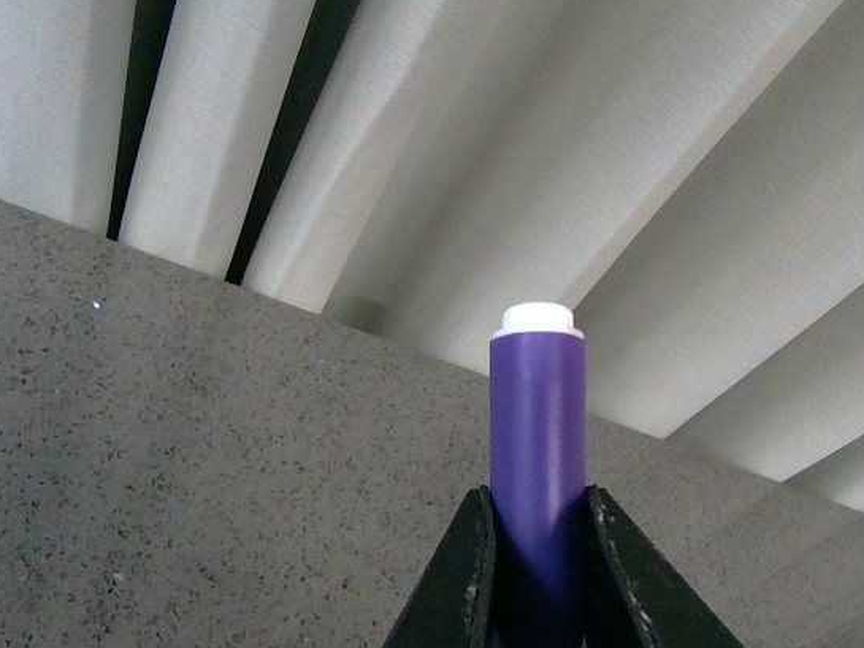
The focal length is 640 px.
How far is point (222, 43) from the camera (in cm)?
23.9
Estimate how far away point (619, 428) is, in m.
0.435
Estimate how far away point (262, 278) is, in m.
0.327
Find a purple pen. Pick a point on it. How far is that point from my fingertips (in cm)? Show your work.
Where the fingertips would meet: pixel (529, 514), depth ≈ 10.2 cm
Purple pen: pixel (539, 352), depth ≈ 9.5 cm
Ahead = object depth - fingertip depth = 9.5 - 10.2 = -0.7 cm
Right of the fingertips ≈ 0.1 cm
Down from the fingertips ≈ -2.6 cm
Total distance = √(ahead² + right² + down²) = √((-0.7)² + 0.1² + (-2.6)²) = 2.7 cm
